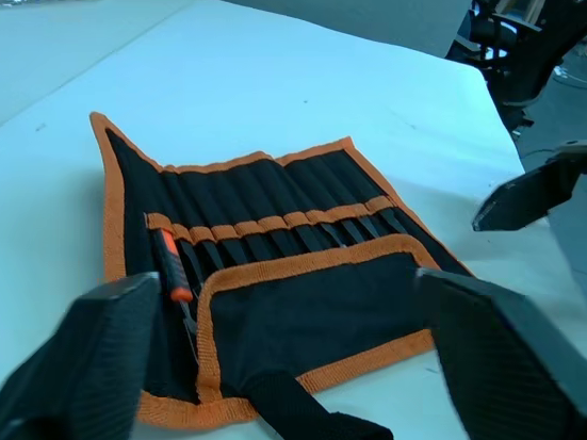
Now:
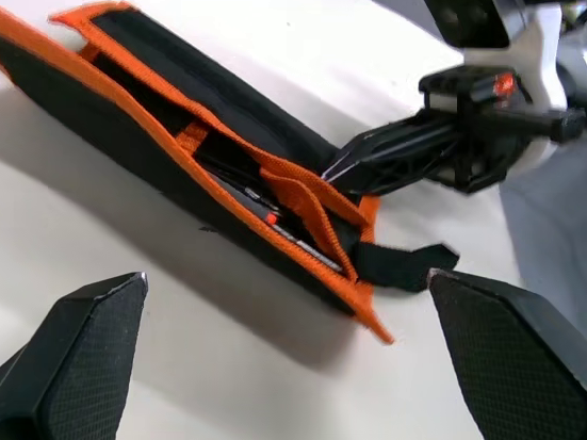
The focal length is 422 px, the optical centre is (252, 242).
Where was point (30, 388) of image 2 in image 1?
on the gripper
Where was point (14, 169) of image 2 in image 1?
hidden
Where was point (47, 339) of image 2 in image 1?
on the gripper
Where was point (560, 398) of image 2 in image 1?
on the gripper
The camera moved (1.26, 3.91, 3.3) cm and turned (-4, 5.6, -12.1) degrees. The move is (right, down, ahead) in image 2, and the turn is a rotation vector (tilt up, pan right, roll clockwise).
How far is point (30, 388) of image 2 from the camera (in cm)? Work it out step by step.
Same point in image 1: it moves with the camera, so can't triangulate
Depth ≈ 5.7 cm
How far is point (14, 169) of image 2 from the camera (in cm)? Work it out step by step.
Same point in image 1: hidden, so can't triangulate
Depth ≈ 14.5 cm
